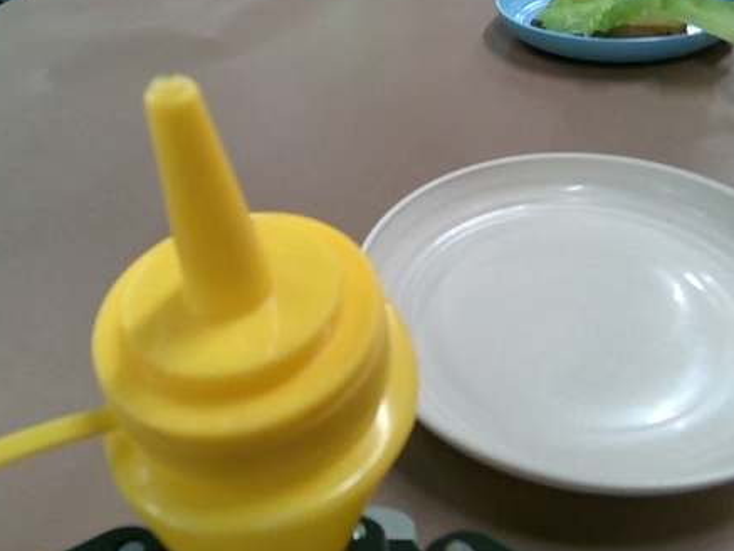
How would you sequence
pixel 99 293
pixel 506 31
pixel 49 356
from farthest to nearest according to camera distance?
1. pixel 506 31
2. pixel 99 293
3. pixel 49 356

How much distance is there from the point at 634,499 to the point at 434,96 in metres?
0.322

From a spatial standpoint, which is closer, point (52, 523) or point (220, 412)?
point (220, 412)

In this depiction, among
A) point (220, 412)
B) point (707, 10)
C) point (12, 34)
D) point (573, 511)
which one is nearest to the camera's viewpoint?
point (220, 412)

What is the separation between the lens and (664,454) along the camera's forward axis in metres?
0.226

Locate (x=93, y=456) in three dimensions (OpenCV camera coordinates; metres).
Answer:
(-0.110, 0.072, 0.262)

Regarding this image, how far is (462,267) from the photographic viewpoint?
0.315 meters

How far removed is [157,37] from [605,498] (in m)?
0.577

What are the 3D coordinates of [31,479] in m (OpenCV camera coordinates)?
(-0.132, 0.080, 0.256)

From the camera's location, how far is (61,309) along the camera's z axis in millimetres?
332

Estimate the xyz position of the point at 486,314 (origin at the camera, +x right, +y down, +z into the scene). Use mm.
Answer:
(53, 17, 292)

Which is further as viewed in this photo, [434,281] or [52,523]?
[434,281]

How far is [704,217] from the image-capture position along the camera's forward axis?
31.1cm

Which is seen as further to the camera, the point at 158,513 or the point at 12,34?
the point at 12,34

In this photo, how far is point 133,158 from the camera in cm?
44.4

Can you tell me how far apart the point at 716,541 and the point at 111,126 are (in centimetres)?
45.4

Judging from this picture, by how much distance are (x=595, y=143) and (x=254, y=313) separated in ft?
1.190

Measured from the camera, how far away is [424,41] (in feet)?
1.806

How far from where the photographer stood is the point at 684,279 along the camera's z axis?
0.967ft

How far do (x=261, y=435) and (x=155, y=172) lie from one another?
0.380m

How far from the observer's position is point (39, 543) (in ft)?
0.774

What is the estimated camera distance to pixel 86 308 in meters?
0.331

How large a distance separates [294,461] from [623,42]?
0.456m
